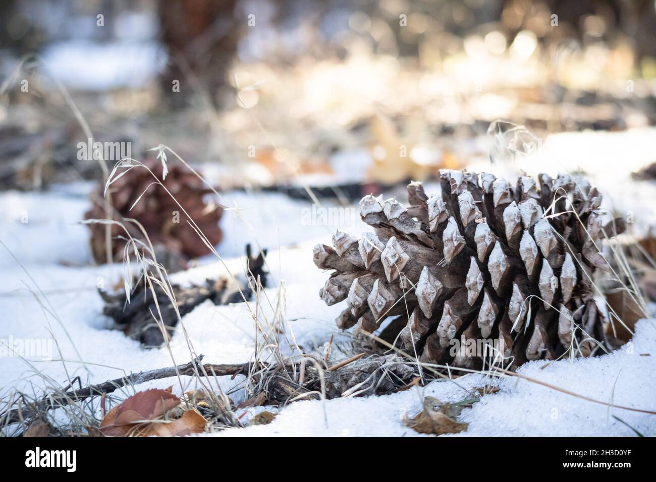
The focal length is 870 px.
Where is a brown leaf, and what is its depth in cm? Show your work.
Position in the image: (138, 411)
Edge pixels: (100, 429), (174, 395)
Size in the image = √((174 - 100)² + (429 - 395)²) = 81 px
Real size ≈ 3.0 cm
Distance = focal length · real size / size in the image = 870 · 3.0 / 81 = 32.2 cm
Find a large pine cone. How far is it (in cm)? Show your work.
Position in the image: (474, 270)
Edge pixels: (319, 267), (605, 262)
Size in the image = √((605 - 319)² + (267 - 262)²) = 286 px
Real size ≈ 11.3 cm
Distance = focal length · real size / size in the image = 870 · 11.3 / 286 = 34.4 cm
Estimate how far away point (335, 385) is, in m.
0.343
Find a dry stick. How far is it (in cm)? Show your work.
Position in the image: (345, 362)
Edge pixels: (327, 370), (364, 353)
Size in the image = √((364 - 327)² + (370 - 353)²) = 41 px
Real size ≈ 1.6 cm
Distance = focal length · real size / size in the image = 870 · 1.6 / 41 = 34.0 cm
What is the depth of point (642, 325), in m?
0.373
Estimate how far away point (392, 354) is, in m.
0.352
